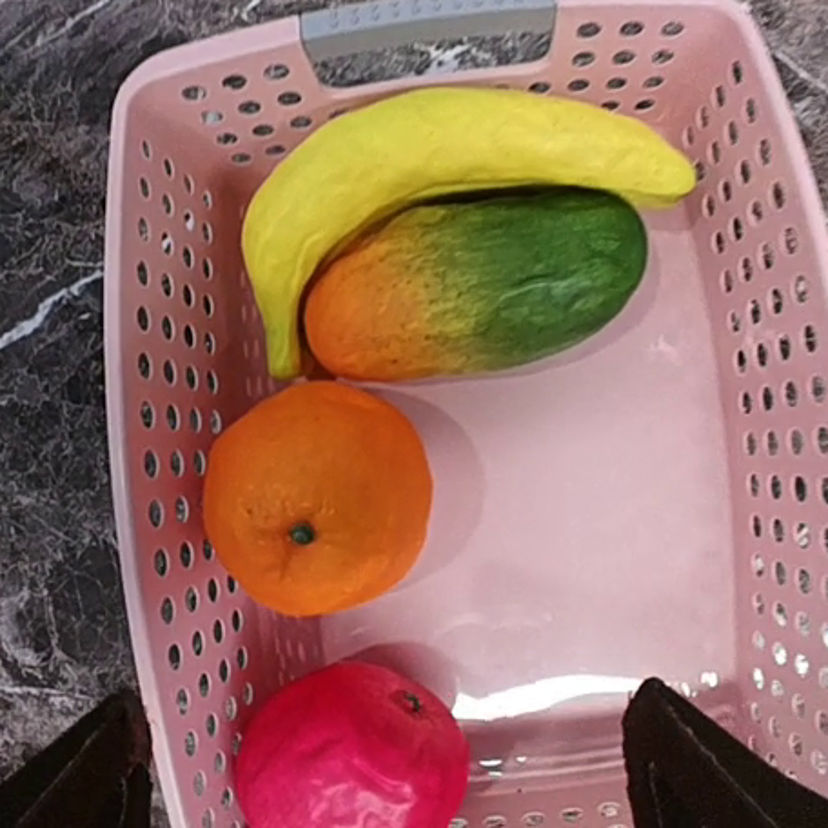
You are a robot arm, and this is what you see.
### If paint floods the photo upward from the bottom, does the orange at (320,487) stay clear of it longer than the banana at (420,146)?
(A) yes (B) no
(B)

### Would shifting the green-orange fruit at (489,282) to the right, in the camera's view, reduce its clearance from the orange at (320,487)?
(A) no (B) yes
(A)

### To make the orange at (320,487) bump the green-orange fruit at (489,282) by a sideways shove, should the shove go leftward or rightward, as the camera sees it?
(A) leftward (B) rightward
(B)

### If this image loads line by line from the top down, which of the orange at (320,487) or the banana appears on screen first?
(A) the orange (B) the banana
(B)

